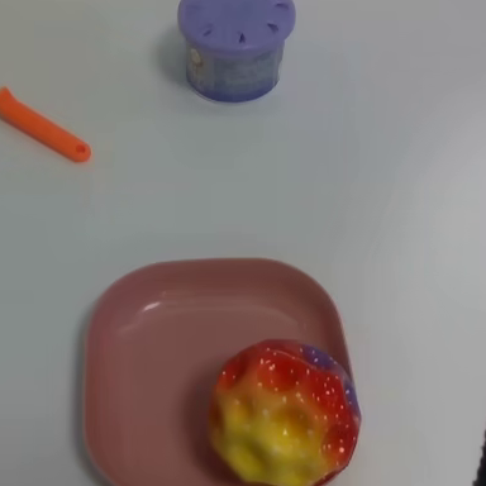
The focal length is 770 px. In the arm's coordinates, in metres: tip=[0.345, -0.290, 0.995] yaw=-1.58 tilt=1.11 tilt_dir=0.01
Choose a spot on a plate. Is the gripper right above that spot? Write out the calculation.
Plate: pixel (168, 357)
Spot straight below the gripper: below the image
Gap right in the image ≈ 0.005 m
Gap up in the image ≈ 0.163 m
Image right, in the arm's axes = (cos(yaw), sin(yaw)) = (cos(-1.58), sin(-1.58)) = (-0.009, -1.000)
Image up, in the arm's axes = (-sin(yaw), cos(yaw)) = (1.000, -0.009)
Move = gap right × image right + gap up × image up = 0.005 × (-0.009, -1.000) + 0.163 × (1.000, -0.009) = (0.163, -0.006) m
New position = tip + move = (0.345, -0.290) + (0.163, -0.006) = (0.508, -0.296) m
Distance to move = √(0.163² + (-0.006)²) = 0.163 m
Lined up (within 0.02 m)? 0.163 ≥ 0.02, so no
